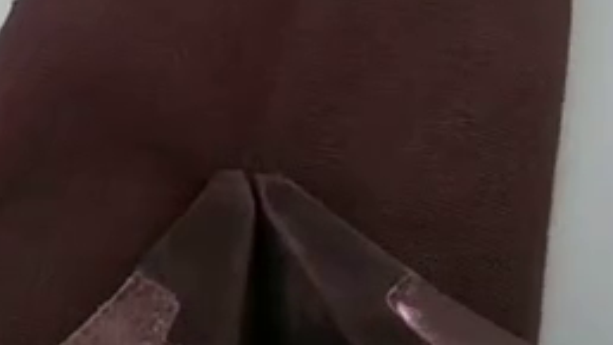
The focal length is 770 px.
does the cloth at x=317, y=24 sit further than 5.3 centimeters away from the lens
Yes.
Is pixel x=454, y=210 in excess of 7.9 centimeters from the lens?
Yes.
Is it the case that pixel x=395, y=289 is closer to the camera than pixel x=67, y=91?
Yes.
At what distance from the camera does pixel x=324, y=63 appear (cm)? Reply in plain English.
Estimated at 12.2 centimeters.
